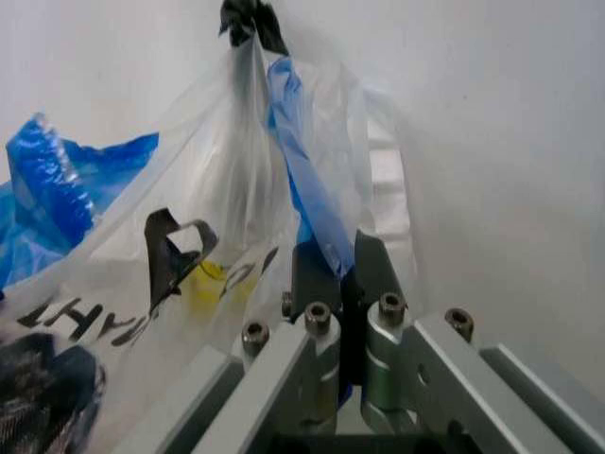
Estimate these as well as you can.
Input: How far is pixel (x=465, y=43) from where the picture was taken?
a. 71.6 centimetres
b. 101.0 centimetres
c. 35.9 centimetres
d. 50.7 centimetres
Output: c.
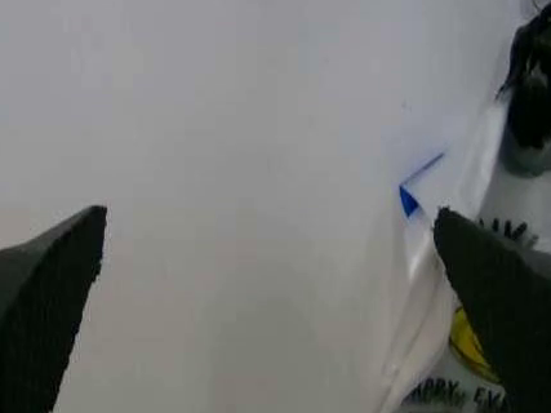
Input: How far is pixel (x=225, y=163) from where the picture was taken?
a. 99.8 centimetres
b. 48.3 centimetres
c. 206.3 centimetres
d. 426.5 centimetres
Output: b.
